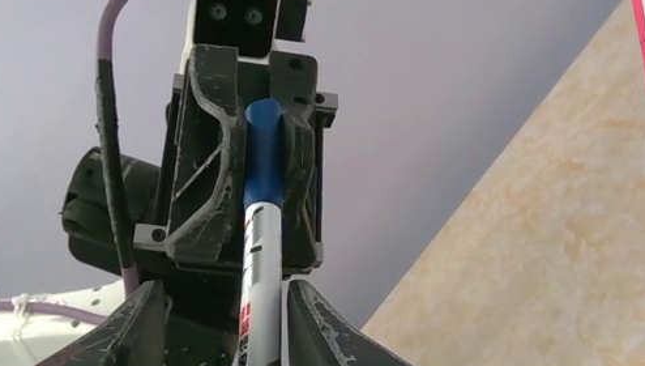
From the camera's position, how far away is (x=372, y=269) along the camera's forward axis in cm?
77.2

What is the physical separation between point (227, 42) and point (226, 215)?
130 mm

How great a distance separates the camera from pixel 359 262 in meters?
0.767

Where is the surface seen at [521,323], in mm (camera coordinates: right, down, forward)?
(168, 121, 504)

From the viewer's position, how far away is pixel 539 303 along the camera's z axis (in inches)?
19.72

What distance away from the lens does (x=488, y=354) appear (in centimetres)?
50.9

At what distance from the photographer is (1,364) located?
1.240 feet

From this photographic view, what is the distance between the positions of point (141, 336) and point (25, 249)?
2.263ft

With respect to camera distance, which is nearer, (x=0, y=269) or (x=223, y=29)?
(x=223, y=29)

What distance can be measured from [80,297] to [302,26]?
0.244 meters

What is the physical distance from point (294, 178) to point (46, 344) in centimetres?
29.2

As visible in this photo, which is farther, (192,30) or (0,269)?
(0,269)

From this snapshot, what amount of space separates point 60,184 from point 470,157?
0.528 m

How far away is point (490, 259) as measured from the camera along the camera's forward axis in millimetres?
599

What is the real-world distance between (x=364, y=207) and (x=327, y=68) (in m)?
0.184

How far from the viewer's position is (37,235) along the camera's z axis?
0.683 m

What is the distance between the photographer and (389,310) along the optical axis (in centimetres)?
69.3

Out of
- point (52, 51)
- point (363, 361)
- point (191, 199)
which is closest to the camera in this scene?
point (363, 361)

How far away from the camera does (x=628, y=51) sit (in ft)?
2.091

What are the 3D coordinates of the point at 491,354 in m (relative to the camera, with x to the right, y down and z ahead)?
(0.145, 0.150, 0.507)

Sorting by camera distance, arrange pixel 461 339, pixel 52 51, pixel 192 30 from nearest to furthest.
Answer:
pixel 192 30
pixel 461 339
pixel 52 51

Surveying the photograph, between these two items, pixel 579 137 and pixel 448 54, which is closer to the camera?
pixel 579 137

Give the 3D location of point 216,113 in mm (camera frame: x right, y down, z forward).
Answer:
(-37, -24, 195)
